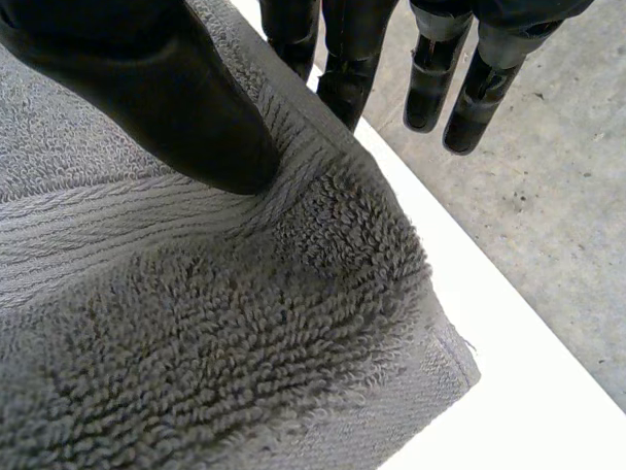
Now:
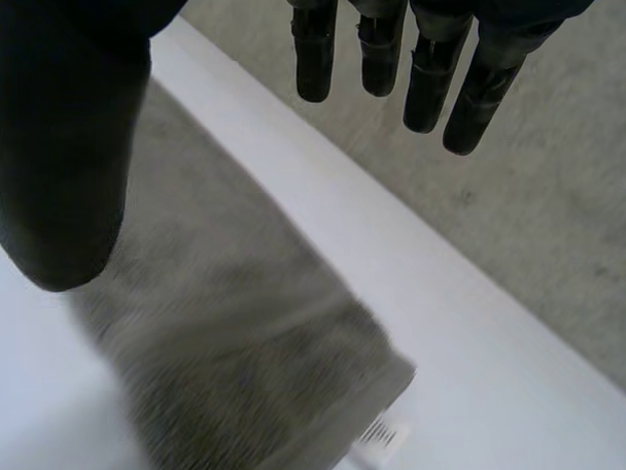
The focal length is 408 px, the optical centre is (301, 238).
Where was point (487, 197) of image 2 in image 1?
[547, 205]
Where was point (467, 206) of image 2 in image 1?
[519, 214]
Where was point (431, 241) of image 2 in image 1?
[463, 251]
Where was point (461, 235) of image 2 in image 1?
[504, 250]
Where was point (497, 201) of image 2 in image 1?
[561, 212]
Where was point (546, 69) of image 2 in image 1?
out of view
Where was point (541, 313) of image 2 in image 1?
[597, 370]
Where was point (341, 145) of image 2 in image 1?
[372, 120]
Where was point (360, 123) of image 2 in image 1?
[400, 95]
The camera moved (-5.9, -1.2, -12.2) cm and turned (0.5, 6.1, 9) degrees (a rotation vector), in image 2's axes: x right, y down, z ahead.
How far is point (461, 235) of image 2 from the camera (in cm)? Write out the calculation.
Match in image 1: (504, 250)
Lens distortion: small
Without the rotation = (504, 250) rotated by (-0.5, -6.1, -9) degrees = (452, 226)
Shift in x = 452 − 461 = -9 px, too small to triangulate
Depth by eye ≈ 63.7 cm
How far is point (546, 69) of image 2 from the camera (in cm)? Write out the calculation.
Match in image 1: out of view, so can't triangulate
Depth by eye ≈ 54.3 cm
